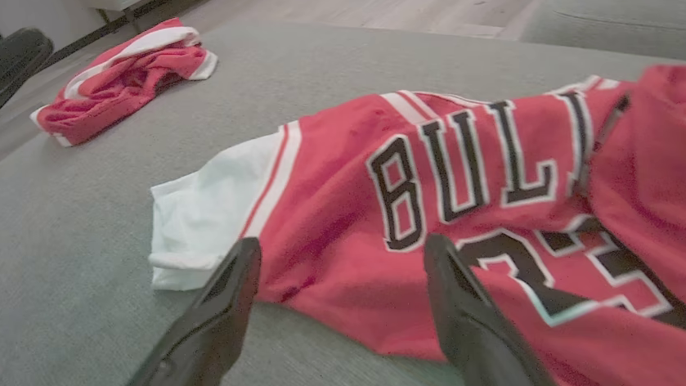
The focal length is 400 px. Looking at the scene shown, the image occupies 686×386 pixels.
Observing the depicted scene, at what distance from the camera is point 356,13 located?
150.2 cm

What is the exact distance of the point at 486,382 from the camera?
71 mm

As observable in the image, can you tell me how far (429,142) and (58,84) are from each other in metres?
1.99

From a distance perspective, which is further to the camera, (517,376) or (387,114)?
(387,114)

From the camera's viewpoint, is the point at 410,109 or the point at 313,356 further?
the point at 410,109

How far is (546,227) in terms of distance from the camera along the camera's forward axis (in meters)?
0.19

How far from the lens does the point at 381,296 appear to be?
0.18 metres

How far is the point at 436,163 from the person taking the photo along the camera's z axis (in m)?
0.21

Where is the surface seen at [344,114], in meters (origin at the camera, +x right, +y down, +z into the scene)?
(0.001, -0.053, 0.275)

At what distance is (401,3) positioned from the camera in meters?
1.48

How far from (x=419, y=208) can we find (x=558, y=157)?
0.228 feet

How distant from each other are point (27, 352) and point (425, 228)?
270 mm

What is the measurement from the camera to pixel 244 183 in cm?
27.1

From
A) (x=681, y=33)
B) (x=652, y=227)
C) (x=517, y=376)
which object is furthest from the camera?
(x=681, y=33)

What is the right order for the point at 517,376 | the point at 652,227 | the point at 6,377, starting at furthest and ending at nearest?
the point at 6,377, the point at 652,227, the point at 517,376

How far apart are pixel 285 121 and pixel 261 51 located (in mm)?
183

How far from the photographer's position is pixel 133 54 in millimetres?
447

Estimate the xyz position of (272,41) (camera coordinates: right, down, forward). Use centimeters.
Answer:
(-8.6, -18.5, 50.1)

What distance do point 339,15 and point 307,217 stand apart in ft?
4.84

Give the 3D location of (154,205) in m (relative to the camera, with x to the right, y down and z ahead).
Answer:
(-0.144, 0.010, 0.304)

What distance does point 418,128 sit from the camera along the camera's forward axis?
0.21 metres

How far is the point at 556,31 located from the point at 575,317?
470 mm

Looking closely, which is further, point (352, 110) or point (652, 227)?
point (352, 110)
